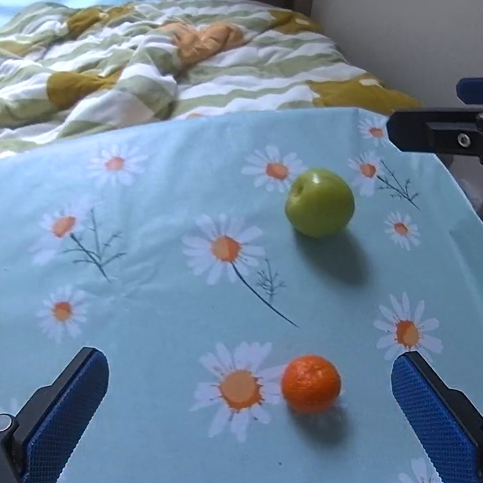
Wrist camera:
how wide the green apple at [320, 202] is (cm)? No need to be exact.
5
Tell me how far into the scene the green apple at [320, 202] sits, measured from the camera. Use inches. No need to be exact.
9
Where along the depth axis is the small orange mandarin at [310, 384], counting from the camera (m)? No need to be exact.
0.18
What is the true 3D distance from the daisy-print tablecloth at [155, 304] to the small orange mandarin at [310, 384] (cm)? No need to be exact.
12
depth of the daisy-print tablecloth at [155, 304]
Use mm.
224
